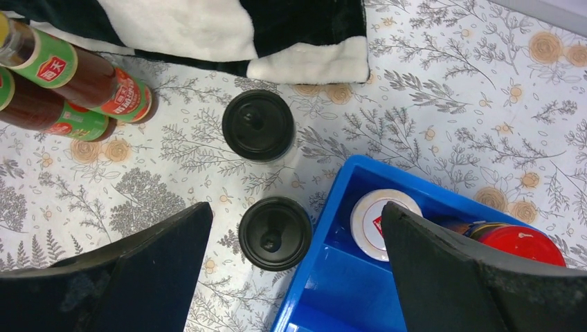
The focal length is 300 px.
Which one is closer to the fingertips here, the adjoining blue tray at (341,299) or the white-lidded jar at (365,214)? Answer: Comparing the adjoining blue tray with the white-lidded jar at (365,214), the fingertips are nearer to the white-lidded jar.
